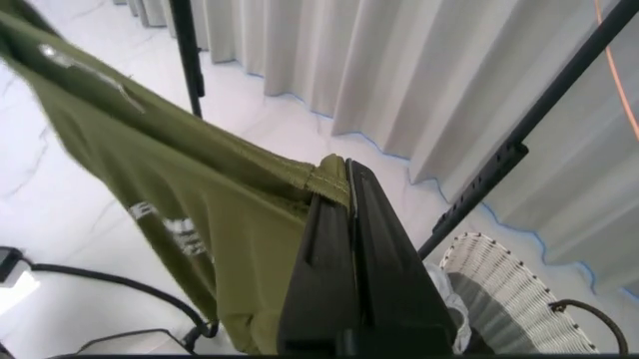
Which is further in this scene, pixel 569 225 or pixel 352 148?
pixel 352 148

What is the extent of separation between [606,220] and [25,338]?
1.783 meters

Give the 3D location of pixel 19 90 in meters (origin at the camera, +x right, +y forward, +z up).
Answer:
(-1.319, 1.431, 0.390)

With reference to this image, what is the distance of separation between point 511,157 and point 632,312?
1.223 m

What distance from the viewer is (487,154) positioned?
3.710ft

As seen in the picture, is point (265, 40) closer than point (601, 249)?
No

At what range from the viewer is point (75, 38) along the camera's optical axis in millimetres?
1709

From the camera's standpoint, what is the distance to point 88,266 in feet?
3.322

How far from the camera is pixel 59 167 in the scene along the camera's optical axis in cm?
122.1

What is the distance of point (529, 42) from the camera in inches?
35.65

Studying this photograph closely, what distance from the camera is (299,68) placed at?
153.7 centimetres

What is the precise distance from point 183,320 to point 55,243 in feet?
1.665

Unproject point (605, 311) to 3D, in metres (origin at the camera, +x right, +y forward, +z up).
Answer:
(1.056, 1.161, -0.489)

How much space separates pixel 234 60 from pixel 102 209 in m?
1.050

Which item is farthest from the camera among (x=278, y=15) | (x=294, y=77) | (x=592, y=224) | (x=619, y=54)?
(x=294, y=77)

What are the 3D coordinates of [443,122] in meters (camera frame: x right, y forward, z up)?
(0.468, 1.183, 0.205)

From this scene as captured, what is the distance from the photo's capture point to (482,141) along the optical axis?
114.5 cm

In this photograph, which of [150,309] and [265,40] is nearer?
[150,309]

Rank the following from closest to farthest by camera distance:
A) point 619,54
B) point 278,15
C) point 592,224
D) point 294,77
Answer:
point 619,54 < point 592,224 < point 278,15 < point 294,77

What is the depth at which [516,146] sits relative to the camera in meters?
0.499

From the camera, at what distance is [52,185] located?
1.165 metres

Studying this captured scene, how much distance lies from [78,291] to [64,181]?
0.450 metres

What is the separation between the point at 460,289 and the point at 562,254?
0.646m
